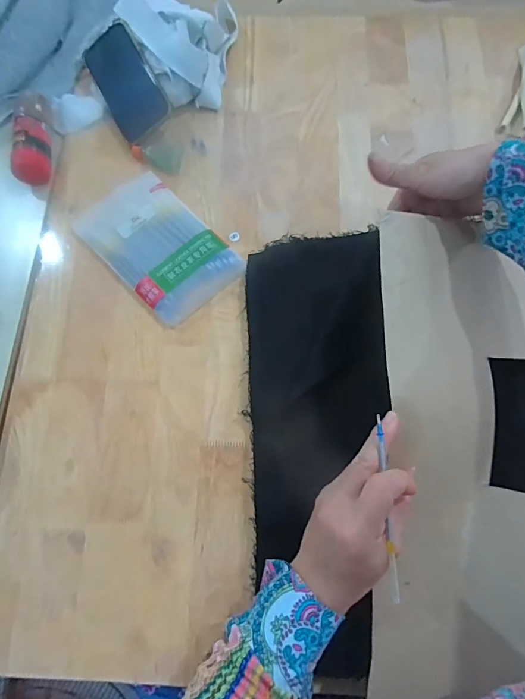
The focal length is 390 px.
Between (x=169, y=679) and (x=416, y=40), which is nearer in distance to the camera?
(x=169, y=679)

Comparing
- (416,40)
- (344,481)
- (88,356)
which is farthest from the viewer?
(416,40)

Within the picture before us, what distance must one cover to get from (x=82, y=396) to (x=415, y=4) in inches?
27.56

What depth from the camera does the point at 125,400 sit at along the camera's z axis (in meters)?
0.41

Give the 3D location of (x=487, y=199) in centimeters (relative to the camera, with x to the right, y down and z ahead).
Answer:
(18.9, -12.6, 33.0)

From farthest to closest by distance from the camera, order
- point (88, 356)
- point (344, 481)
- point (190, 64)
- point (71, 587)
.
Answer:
point (190, 64) → point (88, 356) → point (71, 587) → point (344, 481)

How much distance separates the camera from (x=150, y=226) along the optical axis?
45.1cm

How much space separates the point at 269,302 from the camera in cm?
41.7

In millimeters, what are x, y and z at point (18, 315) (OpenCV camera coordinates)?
(-273, -38, 439)

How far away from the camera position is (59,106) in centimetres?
50.4

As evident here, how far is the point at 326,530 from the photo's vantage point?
271 millimetres

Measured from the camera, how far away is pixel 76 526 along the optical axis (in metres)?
0.38

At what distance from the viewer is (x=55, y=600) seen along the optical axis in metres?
0.36

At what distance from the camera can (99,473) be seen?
391 mm

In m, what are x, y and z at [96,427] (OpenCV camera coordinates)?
(-0.170, 0.080, 0.403)

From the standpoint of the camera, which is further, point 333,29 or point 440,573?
point 333,29

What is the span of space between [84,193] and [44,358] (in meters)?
0.21

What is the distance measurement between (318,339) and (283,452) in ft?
0.38

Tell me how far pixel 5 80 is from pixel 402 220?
53.3cm

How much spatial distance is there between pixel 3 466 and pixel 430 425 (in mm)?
409

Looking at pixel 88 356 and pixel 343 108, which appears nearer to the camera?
pixel 88 356

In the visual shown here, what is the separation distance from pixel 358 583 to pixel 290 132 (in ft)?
1.63

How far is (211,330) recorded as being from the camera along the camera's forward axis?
1.411 ft
